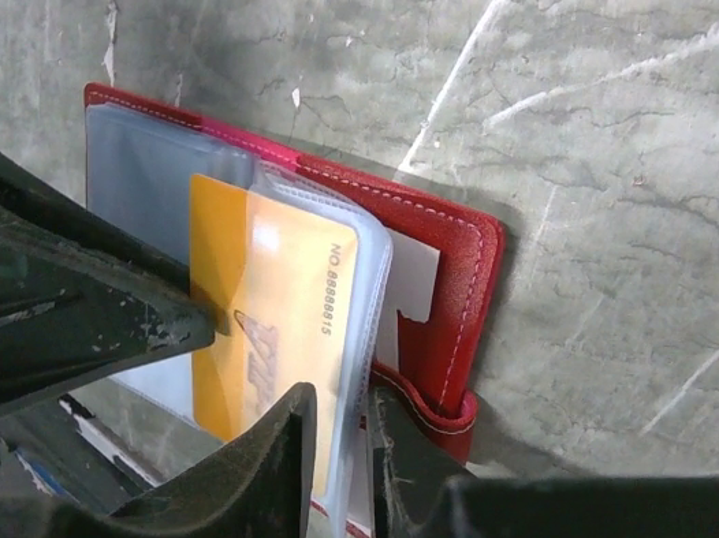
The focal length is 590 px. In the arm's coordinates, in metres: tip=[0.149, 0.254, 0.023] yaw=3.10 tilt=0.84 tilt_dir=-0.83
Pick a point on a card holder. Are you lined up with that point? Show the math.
Card holder: pixel (457, 273)
Spot straight below the gripper: (343, 397)
Gap right in the image ≈ 0.024 m
Gap up in the image ≈ 0.033 m
Image right, in the arm's axes = (cos(yaw), sin(yaw)) = (cos(3.10), sin(3.10)) = (-0.999, 0.042)
Image up, in the arm's axes = (-sin(yaw), cos(yaw)) = (-0.042, -0.999)
Move = gap right × image right + gap up × image up = 0.024 × (-0.999, 0.042) + 0.033 × (-0.042, -0.999) = (-0.025, -0.032) m
Goal = tip + move = (0.149, 0.254) + (-0.025, -0.032) = (0.124, 0.222) m
Distance to move = √((-0.025)² + (-0.032)²) = 0.041 m
Lined up (within 0.02 m)? 0.041 ≥ 0.02, so no
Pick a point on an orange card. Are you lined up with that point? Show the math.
Orange card: pixel (272, 314)
Spot straight below the gripper: (343, 397)
Gap right in the image ≈ -0.024 m
Gap up in the image ≈ 0.018 m
Image right, in the arm's axes = (cos(yaw), sin(yaw)) = (cos(3.10), sin(3.10)) = (-0.999, 0.042)
Image up, in the arm's axes = (-sin(yaw), cos(yaw)) = (-0.042, -0.999)
Move = gap right × image right + gap up × image up = -0.024 × (-0.999, 0.042) + 0.018 × (-0.042, -0.999) = (0.023, -0.019) m
Goal = tip + move = (0.149, 0.254) + (0.023, -0.019) = (0.172, 0.235) m
Distance to move = √(0.023² + (-0.019)²) = 0.030 m
Lined up (within 0.02 m)? 0.030 ≥ 0.02, so no
